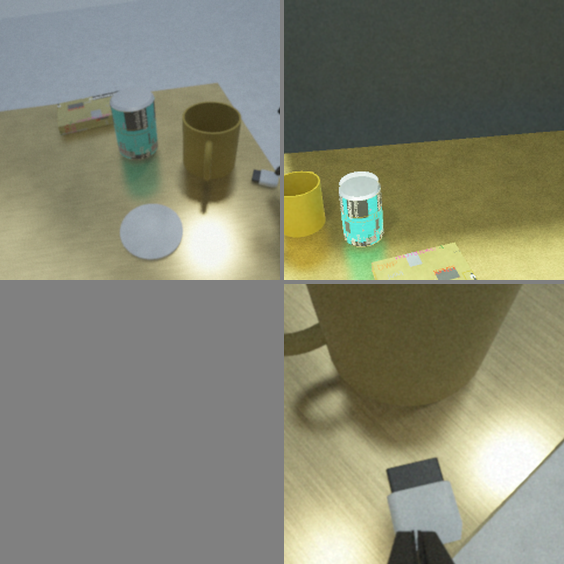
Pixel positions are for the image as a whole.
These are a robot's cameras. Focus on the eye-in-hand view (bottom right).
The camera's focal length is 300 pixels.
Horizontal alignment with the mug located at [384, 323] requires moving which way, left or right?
left
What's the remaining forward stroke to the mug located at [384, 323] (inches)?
0.8 in
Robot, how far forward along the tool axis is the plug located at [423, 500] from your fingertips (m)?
0.025 m
